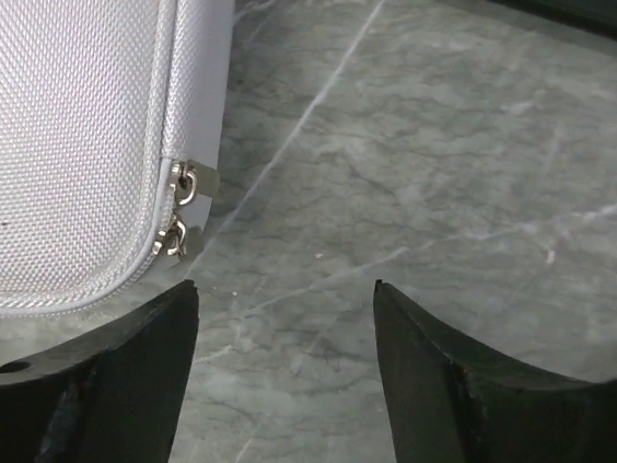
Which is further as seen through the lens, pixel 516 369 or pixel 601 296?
pixel 601 296

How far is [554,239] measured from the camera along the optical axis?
0.240 m

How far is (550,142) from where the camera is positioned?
0.785 feet

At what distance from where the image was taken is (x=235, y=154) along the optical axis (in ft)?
0.724

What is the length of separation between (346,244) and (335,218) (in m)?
0.015

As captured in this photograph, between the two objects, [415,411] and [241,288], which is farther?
[241,288]

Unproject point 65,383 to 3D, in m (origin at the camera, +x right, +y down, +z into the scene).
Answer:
(-0.039, 0.024, 0.067)

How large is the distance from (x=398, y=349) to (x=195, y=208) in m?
0.075

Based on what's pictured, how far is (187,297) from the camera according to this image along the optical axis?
0.135 meters

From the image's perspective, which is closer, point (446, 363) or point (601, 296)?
point (446, 363)

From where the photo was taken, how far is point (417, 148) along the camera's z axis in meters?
0.231

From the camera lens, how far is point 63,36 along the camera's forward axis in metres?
0.120

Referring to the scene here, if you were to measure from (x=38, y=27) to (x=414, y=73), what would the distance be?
0.573 ft

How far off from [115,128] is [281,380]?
154mm

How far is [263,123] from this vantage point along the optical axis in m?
0.222

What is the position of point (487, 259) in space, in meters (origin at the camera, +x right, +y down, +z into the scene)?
(0.098, 0.016, 0.236)

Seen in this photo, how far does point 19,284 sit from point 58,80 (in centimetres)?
6.0

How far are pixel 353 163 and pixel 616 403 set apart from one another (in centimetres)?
19.5

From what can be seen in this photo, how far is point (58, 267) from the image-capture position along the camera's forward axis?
4.85 inches

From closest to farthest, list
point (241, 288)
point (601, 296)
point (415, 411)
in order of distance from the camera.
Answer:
1. point (415, 411)
2. point (241, 288)
3. point (601, 296)

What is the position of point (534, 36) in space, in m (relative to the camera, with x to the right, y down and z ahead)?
(0.124, -0.106, 0.237)

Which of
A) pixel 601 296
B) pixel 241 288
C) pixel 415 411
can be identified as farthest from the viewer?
pixel 601 296

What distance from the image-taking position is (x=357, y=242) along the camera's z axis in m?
0.228
